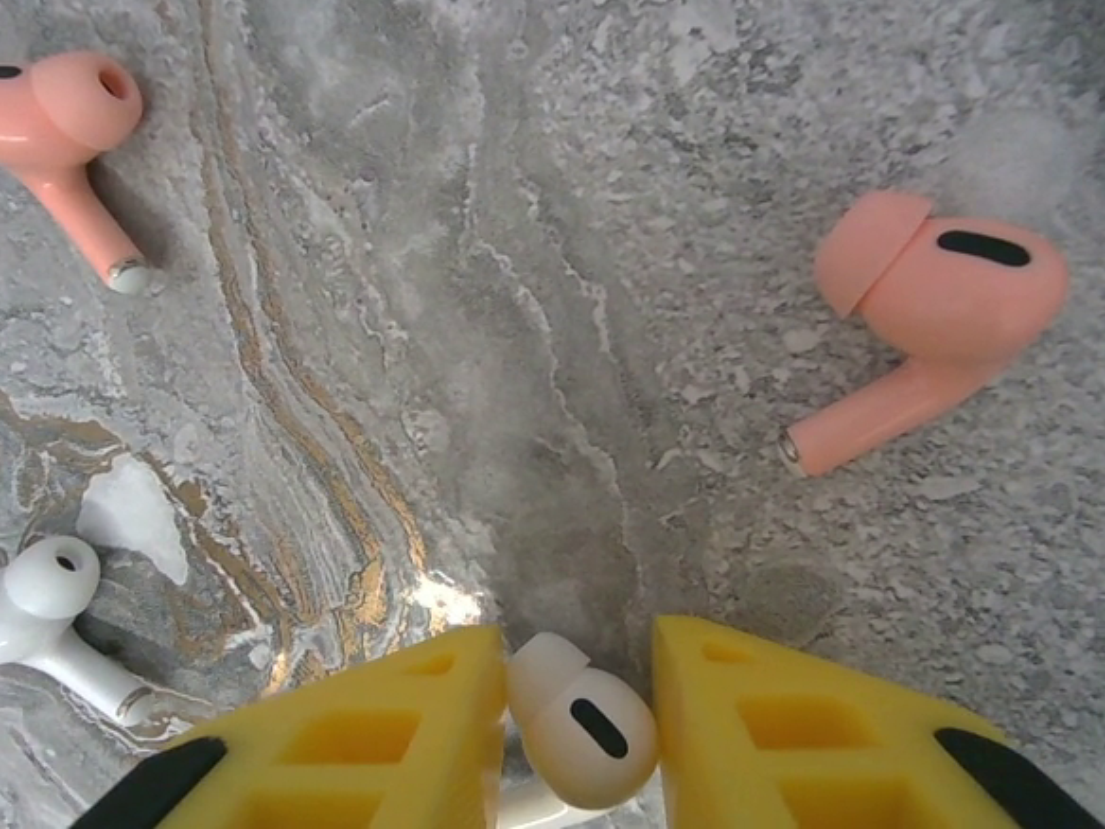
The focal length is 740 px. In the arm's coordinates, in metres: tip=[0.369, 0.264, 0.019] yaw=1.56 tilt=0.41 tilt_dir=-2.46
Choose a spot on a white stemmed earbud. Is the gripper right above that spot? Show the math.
White stemmed earbud: pixel (587, 725)
Going straight down, the gripper lands at: (578, 655)
Error right in the picture: about 0.003 m
Error up in the picture: about -0.005 m
Picture right, in the arm's axes = (cos(yaw), sin(yaw)) = (cos(1.56), sin(1.56)) = (0.011, 1.000)
Picture up, in the arm's axes = (-sin(yaw), cos(yaw)) = (-1.000, 0.011)
Move = error right * picture right + error up * picture up = 0.003 * (0.011, 1.000) + (-0.005) * (-1.000, 0.011) = (0.005, 0.003) m
Target = tip + move = (0.369, 0.264) + (0.005, 0.003) = (0.374, 0.267) m
Length of the move = sqrt(0.005^2 + 0.003^2) = 0.006 m
Lined up (within 0.02 m)? 0.006 < 0.02, so yes
